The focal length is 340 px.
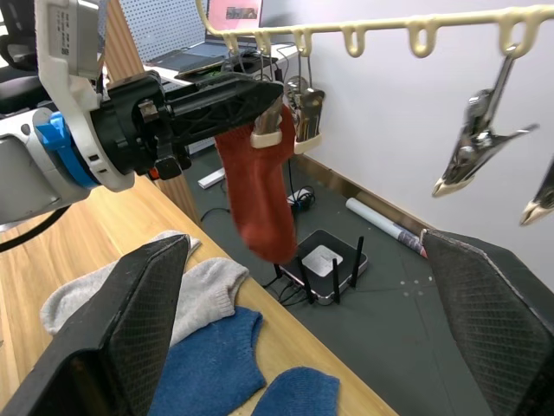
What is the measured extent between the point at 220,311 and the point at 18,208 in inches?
7.63

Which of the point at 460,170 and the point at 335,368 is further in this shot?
the point at 335,368

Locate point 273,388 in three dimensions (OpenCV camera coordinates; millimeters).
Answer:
(-3, 145, 270)

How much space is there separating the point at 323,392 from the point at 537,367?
23.8cm

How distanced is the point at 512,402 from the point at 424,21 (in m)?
0.126

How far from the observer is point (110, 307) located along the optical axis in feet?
0.212

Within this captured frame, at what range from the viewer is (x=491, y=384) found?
0.236ft

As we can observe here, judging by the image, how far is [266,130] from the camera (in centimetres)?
22.9

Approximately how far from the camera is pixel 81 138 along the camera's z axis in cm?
18.2

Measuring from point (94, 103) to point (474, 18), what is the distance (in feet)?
0.608

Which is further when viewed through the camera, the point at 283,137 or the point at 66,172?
the point at 283,137

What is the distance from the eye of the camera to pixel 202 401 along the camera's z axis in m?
0.276

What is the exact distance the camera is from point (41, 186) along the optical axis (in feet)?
0.643

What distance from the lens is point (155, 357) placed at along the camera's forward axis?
7.7cm

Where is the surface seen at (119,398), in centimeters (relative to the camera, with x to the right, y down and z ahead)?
(-2.9, 3.6, 6.3)

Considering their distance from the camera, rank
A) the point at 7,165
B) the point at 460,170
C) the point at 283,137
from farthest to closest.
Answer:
the point at 283,137 → the point at 7,165 → the point at 460,170

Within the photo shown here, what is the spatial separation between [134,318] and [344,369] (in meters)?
0.258

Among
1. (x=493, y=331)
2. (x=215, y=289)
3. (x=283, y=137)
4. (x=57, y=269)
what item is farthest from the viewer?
(x=57, y=269)

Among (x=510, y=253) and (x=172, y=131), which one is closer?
(x=510, y=253)

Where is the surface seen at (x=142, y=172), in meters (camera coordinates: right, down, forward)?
(-0.083, -0.022, 0.208)

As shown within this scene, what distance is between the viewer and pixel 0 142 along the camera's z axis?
0.181 meters

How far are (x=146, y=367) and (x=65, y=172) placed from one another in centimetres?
16.8

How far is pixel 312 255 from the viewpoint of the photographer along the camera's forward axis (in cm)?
110.8
